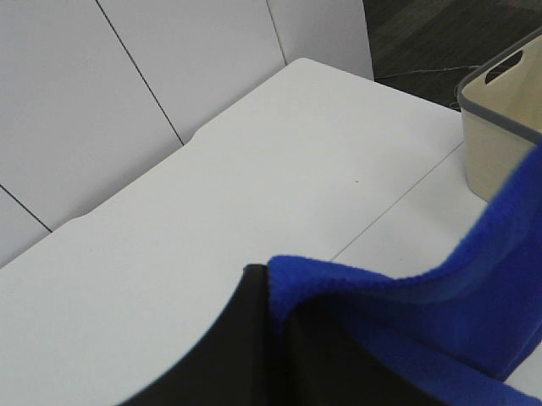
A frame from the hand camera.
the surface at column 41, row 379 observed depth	0.78 meters
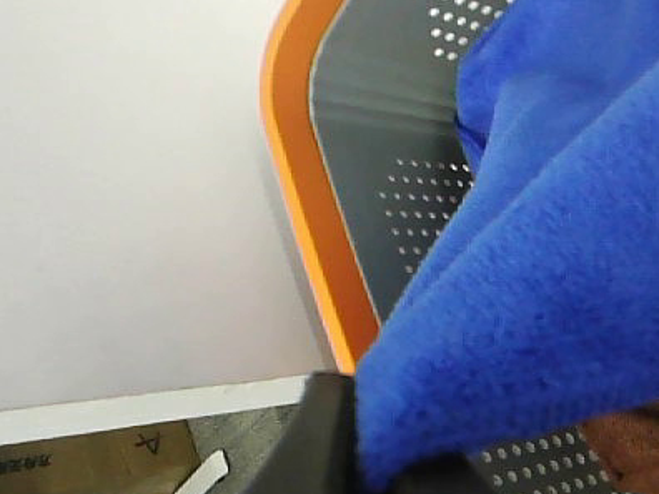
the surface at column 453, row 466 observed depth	0.09 meters
